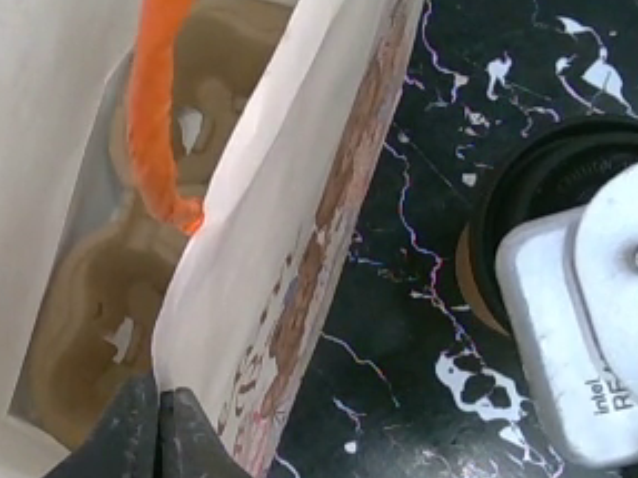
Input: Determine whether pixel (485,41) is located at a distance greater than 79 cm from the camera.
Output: nope
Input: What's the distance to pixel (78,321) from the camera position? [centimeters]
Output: That's 36.1 cm.
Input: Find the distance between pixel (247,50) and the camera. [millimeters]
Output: That's 378 mm.
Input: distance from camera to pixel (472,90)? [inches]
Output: Somewhere near 17.2 in.
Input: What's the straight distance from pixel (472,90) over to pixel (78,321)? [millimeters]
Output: That's roughly 217 mm.
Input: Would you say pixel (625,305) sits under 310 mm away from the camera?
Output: yep
